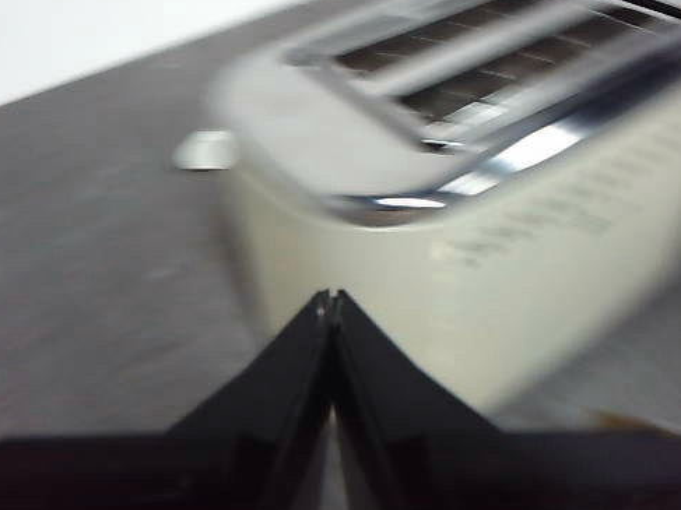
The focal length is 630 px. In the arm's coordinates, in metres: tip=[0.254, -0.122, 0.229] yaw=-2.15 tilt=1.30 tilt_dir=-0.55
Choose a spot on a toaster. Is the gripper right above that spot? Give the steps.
Toaster: at (483, 153)
Spot straight below the gripper: below the picture
Gap right in the picture ≈ 0.051 m
Gap up in the picture ≈ 0.099 m
Picture right, in the arm's axes = (cos(yaw), sin(yaw)) = (cos(-2.15), sin(-2.15)) = (-0.547, -0.837)
Picture up, in the arm's axes = (-sin(yaw), cos(yaw)) = (0.837, -0.547)
Move = gap right × picture right + gap up × picture up = 0.051 × (-0.547, -0.837) + 0.099 × (0.837, -0.547) = (0.055, -0.097) m
New position = tip + move = (0.254, -0.122) + (0.055, -0.097) = (0.309, -0.219) m
Distance to move = √(0.055² + (-0.097)²) = 0.112 m
Lined up (within 0.02 m)? 0.112 ≥ 0.02, so no
